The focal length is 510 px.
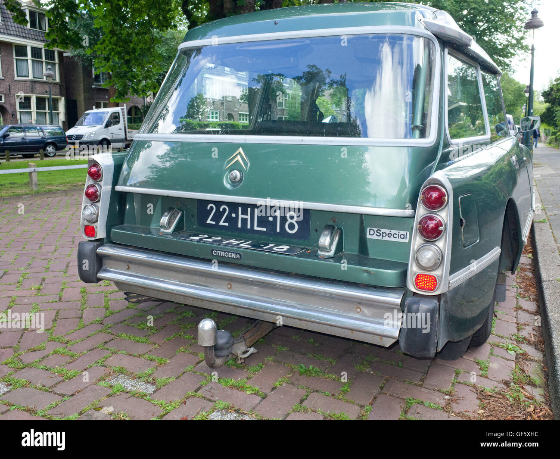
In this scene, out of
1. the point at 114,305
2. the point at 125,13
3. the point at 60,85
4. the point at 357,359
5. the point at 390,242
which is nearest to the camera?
the point at 390,242

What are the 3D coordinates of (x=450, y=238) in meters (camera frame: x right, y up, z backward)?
(0.89, -0.05, -2.66)

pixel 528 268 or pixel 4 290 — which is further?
pixel 528 268

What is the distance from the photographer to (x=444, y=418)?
2.94m

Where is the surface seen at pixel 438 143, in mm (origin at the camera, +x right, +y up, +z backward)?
(948, 513, -3049)

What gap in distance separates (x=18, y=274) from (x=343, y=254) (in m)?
4.05

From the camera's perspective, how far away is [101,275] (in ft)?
12.2

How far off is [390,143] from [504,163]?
1.45 m

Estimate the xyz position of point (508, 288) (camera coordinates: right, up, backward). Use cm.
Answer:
(241, -62, -538)

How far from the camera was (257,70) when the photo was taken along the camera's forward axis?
3719 mm

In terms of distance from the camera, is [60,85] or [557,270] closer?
[557,270]

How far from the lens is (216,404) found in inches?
119

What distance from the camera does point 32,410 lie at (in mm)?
2953

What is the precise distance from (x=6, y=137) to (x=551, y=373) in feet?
90.6

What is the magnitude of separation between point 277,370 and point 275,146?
151cm

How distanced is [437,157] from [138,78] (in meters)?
11.6

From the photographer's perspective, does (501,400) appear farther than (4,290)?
No

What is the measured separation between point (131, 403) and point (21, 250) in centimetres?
432

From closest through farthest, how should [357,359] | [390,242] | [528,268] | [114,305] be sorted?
[390,242] < [357,359] < [114,305] < [528,268]

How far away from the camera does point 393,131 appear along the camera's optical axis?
3.06 meters

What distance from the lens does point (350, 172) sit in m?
3.02

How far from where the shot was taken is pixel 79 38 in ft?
36.6
